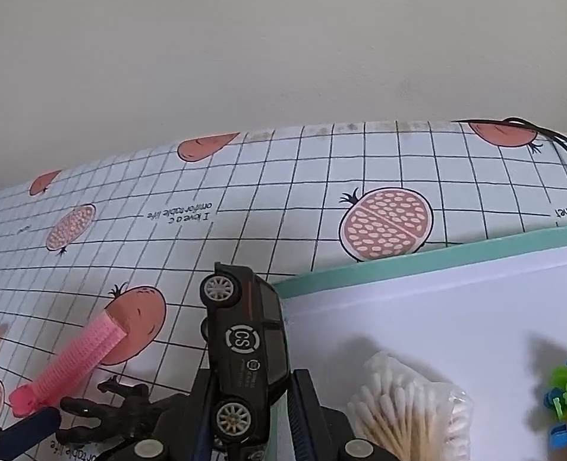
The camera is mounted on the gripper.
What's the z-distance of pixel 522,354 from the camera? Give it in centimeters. 15.9
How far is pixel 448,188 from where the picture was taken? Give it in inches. 9.9
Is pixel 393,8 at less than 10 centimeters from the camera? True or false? False
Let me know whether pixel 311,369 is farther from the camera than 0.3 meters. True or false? False
